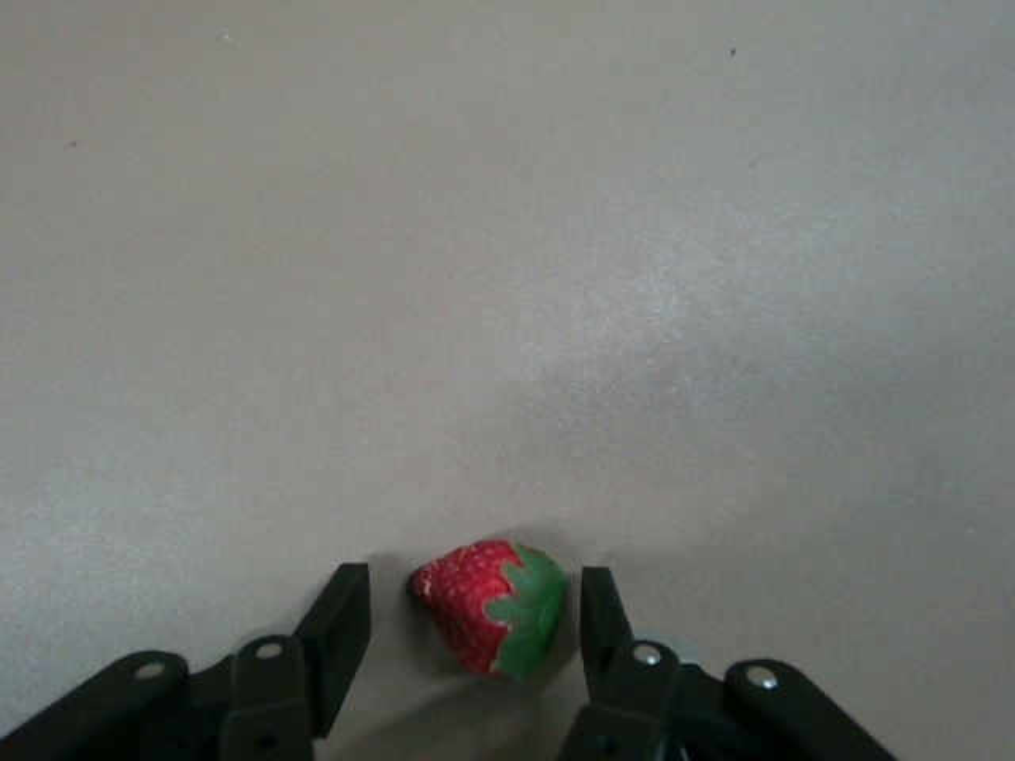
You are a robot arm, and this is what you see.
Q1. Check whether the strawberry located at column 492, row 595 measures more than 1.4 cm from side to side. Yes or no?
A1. yes

